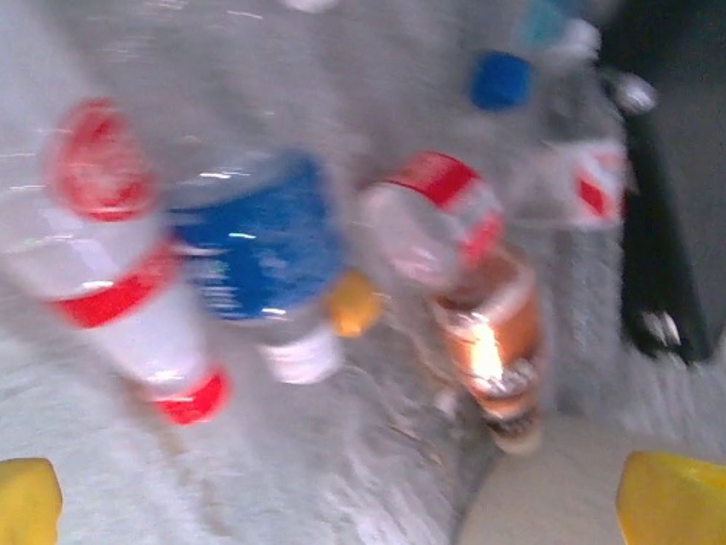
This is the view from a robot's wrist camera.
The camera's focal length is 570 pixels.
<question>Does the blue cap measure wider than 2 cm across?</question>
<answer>yes</answer>
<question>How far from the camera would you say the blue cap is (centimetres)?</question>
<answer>30.7</answer>
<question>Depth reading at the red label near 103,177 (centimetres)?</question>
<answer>17.0</answer>
